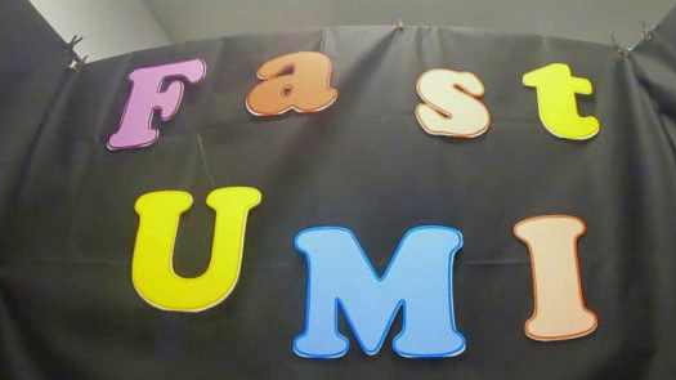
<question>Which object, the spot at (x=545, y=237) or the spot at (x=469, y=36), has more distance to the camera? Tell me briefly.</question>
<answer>The spot at (x=469, y=36) is further.</answer>
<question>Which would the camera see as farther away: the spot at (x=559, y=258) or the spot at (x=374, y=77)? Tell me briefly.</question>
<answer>the spot at (x=374, y=77)</answer>
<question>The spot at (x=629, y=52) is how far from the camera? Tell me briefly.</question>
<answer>Roughly 106.7 centimetres from the viewpoint.</answer>
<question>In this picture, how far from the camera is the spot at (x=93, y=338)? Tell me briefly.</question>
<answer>Estimated at 79.9 centimetres.</answer>
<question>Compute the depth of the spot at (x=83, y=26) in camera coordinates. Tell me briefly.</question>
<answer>Roughly 197.2 centimetres.</answer>
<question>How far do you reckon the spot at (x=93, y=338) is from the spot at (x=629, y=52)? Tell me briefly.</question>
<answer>~182.8 centimetres</answer>
